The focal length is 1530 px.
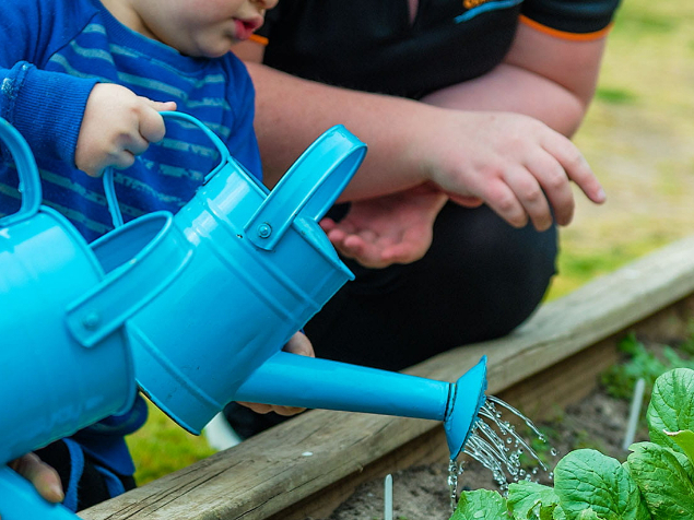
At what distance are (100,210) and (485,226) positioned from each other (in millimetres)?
1029

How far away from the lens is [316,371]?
1.88 m

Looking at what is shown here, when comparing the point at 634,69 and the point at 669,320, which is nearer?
the point at 669,320

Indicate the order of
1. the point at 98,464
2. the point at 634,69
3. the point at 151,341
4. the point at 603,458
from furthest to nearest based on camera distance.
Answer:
the point at 634,69 → the point at 98,464 → the point at 603,458 → the point at 151,341

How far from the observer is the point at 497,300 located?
274 cm

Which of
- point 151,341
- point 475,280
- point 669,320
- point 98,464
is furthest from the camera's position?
point 669,320

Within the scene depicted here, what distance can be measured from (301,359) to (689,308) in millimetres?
1668

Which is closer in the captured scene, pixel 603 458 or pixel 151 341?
pixel 151 341

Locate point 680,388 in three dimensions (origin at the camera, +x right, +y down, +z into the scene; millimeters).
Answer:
(393, 151, 1862)

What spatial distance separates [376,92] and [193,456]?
763 millimetres

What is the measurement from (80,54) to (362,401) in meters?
0.57

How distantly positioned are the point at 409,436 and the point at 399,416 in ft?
0.43

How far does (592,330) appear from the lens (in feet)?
9.51

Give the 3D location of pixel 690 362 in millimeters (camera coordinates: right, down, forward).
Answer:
(681, 202, 3134)

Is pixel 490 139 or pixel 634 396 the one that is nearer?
pixel 490 139

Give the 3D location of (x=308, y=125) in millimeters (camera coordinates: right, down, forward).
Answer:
(-64, -225, 2550)

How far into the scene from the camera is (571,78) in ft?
9.76

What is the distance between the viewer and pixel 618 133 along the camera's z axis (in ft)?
20.9

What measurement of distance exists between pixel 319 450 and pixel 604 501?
1.59 feet

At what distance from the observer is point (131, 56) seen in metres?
1.98

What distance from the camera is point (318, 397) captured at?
6.23 ft

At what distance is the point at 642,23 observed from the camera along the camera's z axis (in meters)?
8.93

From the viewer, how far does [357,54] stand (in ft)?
8.84
